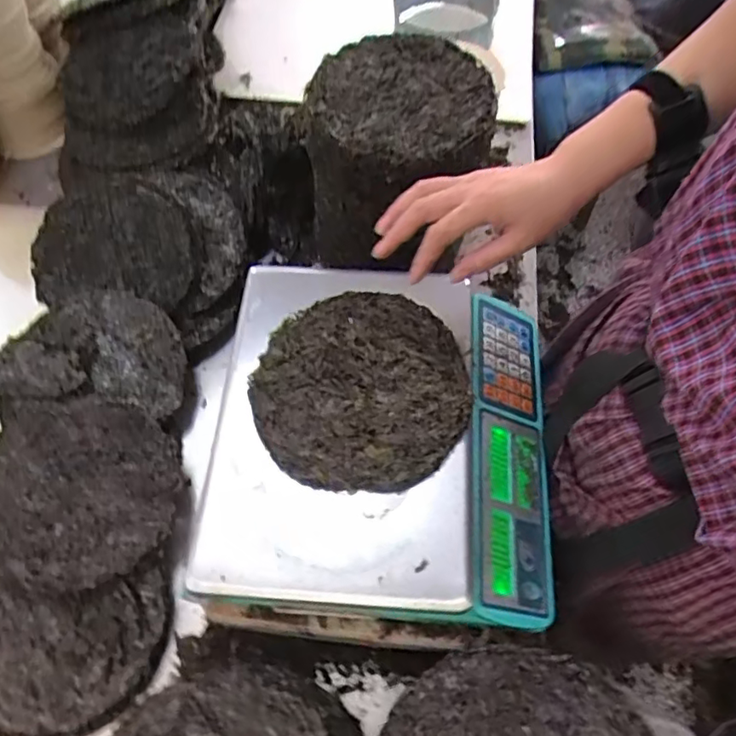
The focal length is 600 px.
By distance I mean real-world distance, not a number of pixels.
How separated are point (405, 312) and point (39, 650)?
0.489 metres

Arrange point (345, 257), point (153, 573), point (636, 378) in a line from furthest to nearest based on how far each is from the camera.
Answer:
1. point (345, 257)
2. point (153, 573)
3. point (636, 378)

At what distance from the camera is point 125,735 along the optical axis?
0.460 m

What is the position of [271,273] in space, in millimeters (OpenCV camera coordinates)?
(-103, -101, 638)

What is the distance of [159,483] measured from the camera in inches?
25.38

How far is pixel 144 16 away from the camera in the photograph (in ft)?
2.898

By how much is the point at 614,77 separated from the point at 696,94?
1.041m

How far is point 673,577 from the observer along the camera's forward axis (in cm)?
44.5

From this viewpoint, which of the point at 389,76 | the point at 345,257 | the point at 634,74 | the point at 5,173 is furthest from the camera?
the point at 634,74

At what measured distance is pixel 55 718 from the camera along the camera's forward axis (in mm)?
566

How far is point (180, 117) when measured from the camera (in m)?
0.840

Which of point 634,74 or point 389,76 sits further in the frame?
point 634,74

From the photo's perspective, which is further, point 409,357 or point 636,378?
point 409,357

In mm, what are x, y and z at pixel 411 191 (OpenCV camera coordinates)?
(35, -141, 475)

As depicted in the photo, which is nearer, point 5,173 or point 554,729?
point 554,729

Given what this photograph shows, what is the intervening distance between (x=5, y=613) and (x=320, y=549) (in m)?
0.361

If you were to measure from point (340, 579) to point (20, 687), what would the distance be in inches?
13.94

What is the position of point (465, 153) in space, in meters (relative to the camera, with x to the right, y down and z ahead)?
(0.104, -0.229, 0.638)

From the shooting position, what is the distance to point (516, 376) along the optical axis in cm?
62.8

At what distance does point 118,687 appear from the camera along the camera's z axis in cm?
58.0

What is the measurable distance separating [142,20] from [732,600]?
0.998 meters

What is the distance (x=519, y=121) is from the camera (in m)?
1.000

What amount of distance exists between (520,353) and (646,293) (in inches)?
6.99
